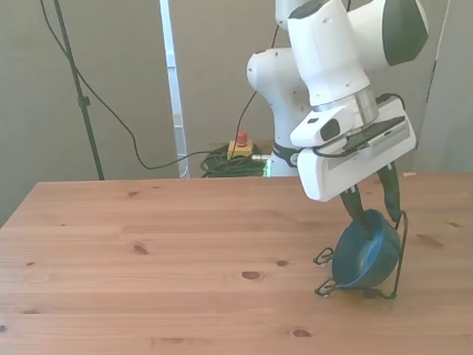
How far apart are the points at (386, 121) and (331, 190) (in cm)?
13.6
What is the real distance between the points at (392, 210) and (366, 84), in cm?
21.1
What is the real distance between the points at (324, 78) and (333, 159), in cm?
11.1
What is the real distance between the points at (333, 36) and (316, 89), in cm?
7.1
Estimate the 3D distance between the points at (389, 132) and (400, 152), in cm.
3.7
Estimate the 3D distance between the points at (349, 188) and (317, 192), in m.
0.061
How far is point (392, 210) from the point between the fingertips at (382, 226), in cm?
3.2
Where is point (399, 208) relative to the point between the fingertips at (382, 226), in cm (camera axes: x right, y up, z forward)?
2.4, 3.0, -0.4
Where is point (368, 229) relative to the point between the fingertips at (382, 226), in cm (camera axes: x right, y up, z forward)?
-3.1, -0.2, -2.6
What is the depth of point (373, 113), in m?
0.598
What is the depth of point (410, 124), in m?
0.659
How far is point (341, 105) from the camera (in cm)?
58.3
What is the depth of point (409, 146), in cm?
66.4
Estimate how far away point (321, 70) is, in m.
0.572
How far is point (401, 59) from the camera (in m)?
0.621
